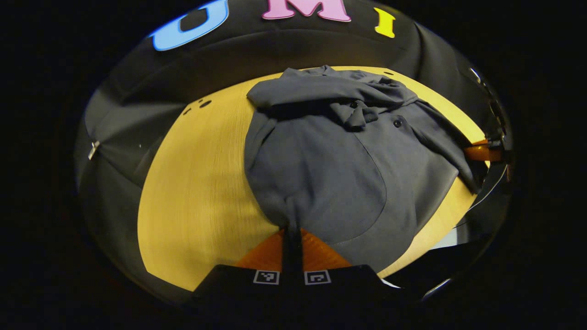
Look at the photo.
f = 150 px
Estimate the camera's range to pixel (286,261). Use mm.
84 mm
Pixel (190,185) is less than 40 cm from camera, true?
yep
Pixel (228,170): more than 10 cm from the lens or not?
yep
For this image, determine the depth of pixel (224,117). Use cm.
31.8 cm
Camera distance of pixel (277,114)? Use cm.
25.3 cm
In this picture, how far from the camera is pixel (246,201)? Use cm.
16.8 cm
